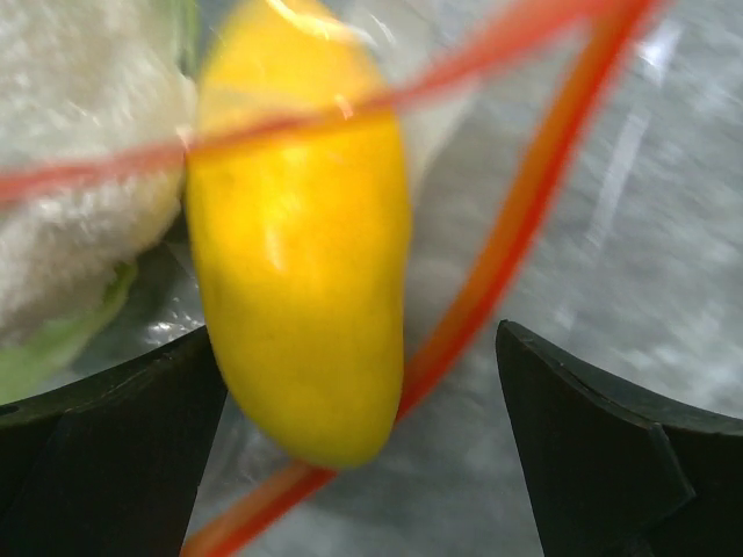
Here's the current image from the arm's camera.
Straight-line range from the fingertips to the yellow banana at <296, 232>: 2.4 inches.
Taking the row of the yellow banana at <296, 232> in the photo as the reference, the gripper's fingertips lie below it.
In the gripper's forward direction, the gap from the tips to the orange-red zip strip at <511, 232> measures 1.4 inches.
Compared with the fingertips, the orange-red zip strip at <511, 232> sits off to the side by 2.0 inches right.
